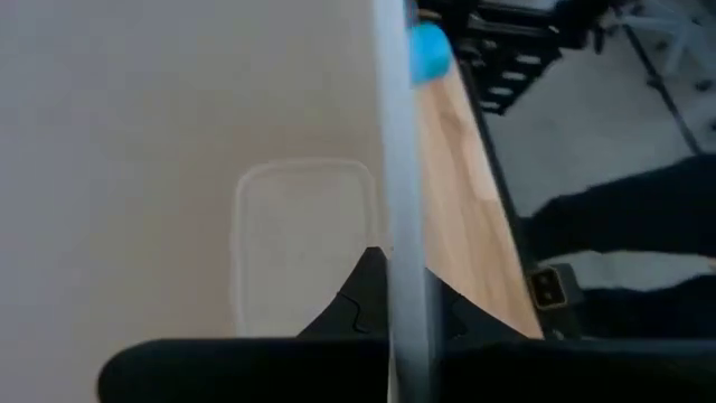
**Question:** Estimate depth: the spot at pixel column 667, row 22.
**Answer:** 208 cm

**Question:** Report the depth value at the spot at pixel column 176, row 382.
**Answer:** 3 cm

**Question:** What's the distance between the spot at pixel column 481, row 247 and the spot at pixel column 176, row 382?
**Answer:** 45 cm

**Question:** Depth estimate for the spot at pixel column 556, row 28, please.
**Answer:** 64 cm

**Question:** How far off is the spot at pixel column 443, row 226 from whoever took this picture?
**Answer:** 45 cm

